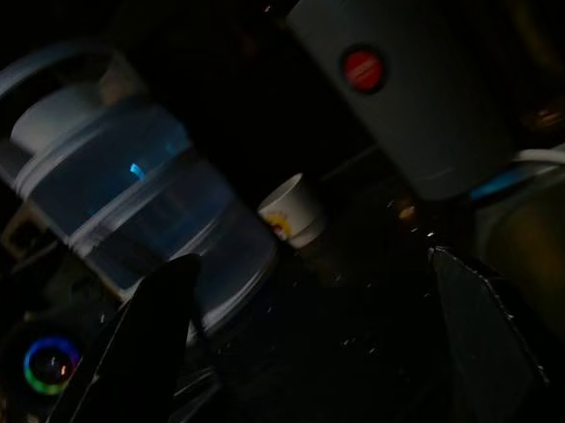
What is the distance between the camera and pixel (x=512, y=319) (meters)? 0.073m, roughly.
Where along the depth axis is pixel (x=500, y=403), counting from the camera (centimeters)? The camera is 7.3cm from pixel (x=500, y=403).
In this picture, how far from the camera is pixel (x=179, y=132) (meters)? 0.585m or so.
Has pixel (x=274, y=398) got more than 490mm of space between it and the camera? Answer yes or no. No.
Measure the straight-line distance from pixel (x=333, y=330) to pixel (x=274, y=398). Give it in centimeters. Straight line: 7.4cm.
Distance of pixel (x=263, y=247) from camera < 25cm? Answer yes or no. No.
